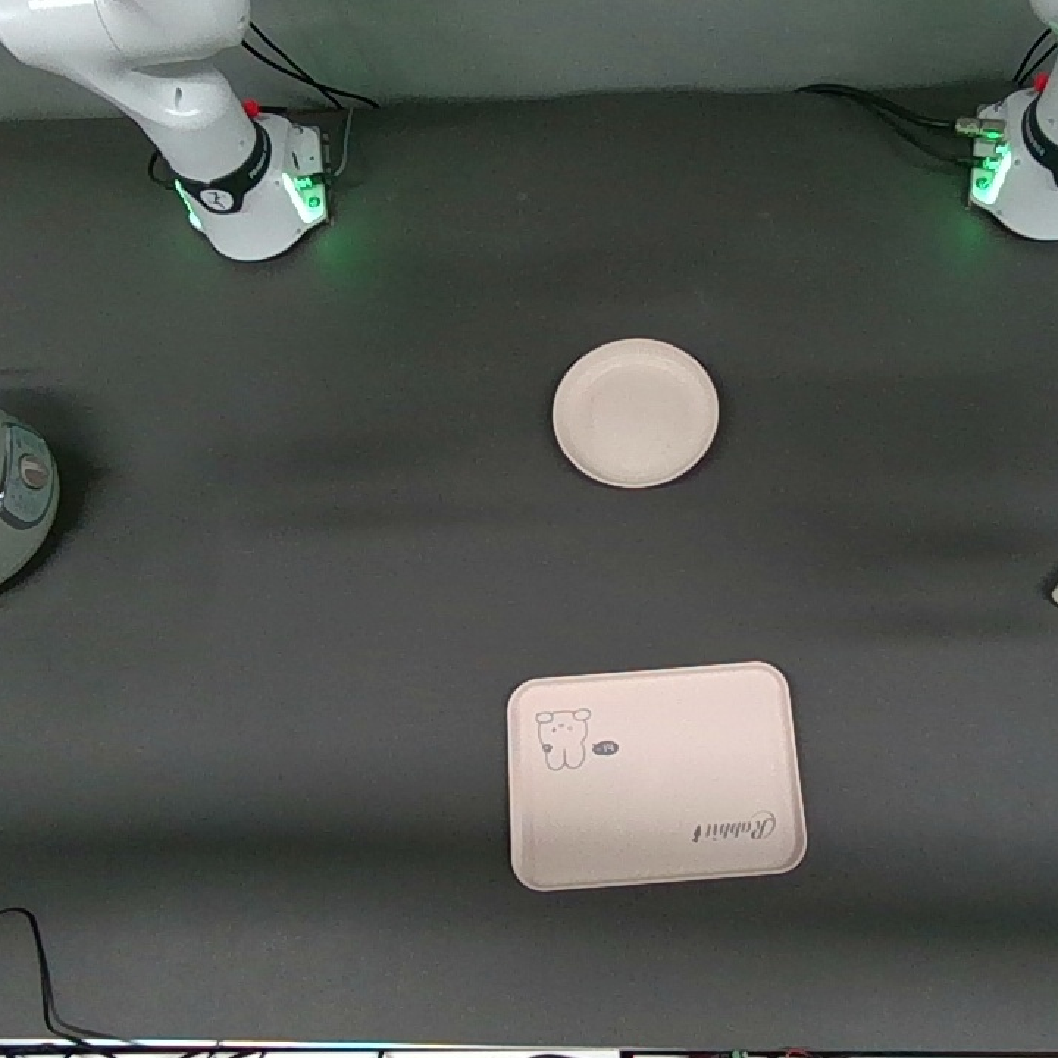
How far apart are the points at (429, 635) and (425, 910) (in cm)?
28.8
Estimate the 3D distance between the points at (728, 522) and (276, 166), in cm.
71.7
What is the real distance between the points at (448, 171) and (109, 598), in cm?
69.9
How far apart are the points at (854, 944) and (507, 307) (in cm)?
83.7
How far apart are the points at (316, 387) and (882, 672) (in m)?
0.760
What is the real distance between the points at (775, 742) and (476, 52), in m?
0.979
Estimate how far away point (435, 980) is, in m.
0.955
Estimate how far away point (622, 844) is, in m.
0.990
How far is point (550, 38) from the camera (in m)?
1.267
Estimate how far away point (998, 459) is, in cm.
112.1
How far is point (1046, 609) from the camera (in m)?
1.055
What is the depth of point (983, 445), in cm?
112.8
